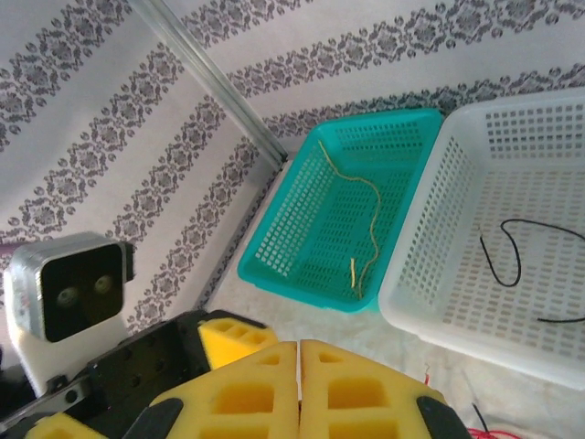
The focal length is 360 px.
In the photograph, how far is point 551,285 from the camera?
426 millimetres

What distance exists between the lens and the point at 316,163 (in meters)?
0.71

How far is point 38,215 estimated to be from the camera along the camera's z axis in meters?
0.58

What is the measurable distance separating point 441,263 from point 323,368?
46.9cm

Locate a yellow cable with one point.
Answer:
(372, 227)

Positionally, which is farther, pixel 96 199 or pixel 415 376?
pixel 96 199

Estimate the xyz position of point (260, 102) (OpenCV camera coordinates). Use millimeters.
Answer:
(-72, -274, 816)

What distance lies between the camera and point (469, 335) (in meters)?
0.36

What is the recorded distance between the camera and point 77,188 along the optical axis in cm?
62.4

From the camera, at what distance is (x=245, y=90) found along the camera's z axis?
2.623ft

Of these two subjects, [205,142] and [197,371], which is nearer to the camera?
[197,371]

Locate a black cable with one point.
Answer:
(518, 262)

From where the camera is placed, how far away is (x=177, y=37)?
2.332ft

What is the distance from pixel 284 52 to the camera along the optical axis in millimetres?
660

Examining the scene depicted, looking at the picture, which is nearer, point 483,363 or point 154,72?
point 483,363

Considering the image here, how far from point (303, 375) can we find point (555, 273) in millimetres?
479

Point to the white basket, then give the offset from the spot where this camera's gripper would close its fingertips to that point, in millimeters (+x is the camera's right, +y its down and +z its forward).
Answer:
(430,229), offset (186, -28, 395)

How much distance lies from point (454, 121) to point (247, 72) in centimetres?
43.3

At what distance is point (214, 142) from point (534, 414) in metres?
0.73

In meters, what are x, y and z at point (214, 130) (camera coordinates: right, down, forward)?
(-0.178, -0.212, 0.818)
